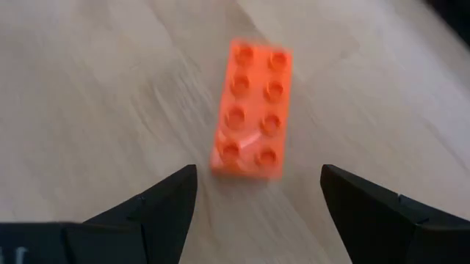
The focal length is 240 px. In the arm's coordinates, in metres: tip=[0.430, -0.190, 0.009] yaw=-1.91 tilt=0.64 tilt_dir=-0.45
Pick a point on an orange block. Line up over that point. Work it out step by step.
Orange block: pixel (247, 155)
Going straight down, the gripper lands at: (259, 173)
Error right in the image ≈ -0.006 m
Error up in the image ≈ 0.006 m
Image right, in the arm's axes = (cos(yaw), sin(yaw)) = (cos(-1.91), sin(-1.91)) = (-0.333, -0.943)
Image up, in the arm's axes = (-sin(yaw), cos(yaw)) = (0.943, -0.333)
Move = error right × image right + error up × image up = -0.006 × (-0.333, -0.943) + 0.006 × (0.943, -0.333) = (0.008, 0.004) m
New position = tip + move = (0.430, -0.190) + (0.008, 0.004) = (0.438, -0.186) m
Length of the move = √(0.008² + 0.004²) = 0.009 m
Lined up to begin with (within 0.02 m)? 0.009 < 0.02, so yes
